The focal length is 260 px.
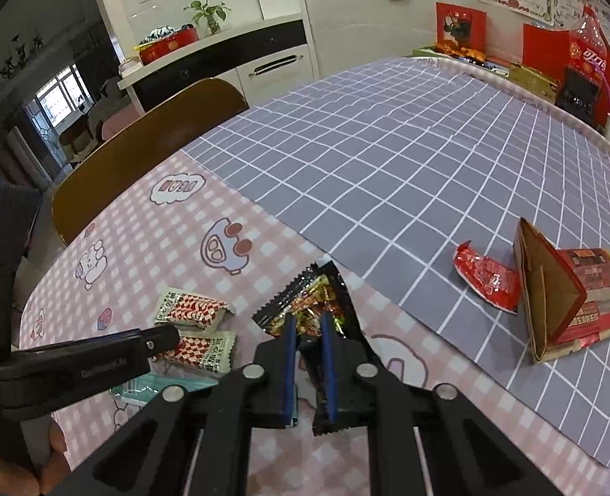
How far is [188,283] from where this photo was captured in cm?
21.4

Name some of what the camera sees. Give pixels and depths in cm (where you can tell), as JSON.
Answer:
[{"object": "grey grid cloth", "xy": [409, 163], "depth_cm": 25.9}, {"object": "red wrapper", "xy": [487, 281], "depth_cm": 16.0}, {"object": "dark snack wrapper", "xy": [308, 294], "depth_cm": 13.5}, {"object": "flattened carton", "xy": [557, 307]}]

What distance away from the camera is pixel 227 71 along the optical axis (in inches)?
36.25

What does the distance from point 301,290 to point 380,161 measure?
0.196m

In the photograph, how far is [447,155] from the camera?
0.259m

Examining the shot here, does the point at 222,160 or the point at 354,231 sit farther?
the point at 222,160

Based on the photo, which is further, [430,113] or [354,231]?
[430,113]

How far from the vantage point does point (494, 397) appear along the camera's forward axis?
11.4 cm

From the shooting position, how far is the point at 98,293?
0.227 m

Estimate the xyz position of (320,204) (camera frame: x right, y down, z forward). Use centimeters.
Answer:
(1.5, -4.1, 24.1)

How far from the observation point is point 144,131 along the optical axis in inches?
15.34

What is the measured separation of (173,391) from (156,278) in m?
0.195

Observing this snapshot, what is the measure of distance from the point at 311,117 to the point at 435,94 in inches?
9.64

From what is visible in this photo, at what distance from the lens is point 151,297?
21.2cm

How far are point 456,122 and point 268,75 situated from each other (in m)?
1.074

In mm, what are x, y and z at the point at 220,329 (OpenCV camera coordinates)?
(-64, 62, 183)

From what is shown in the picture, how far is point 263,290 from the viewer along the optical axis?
7.76 inches

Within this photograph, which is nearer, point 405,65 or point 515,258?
point 515,258
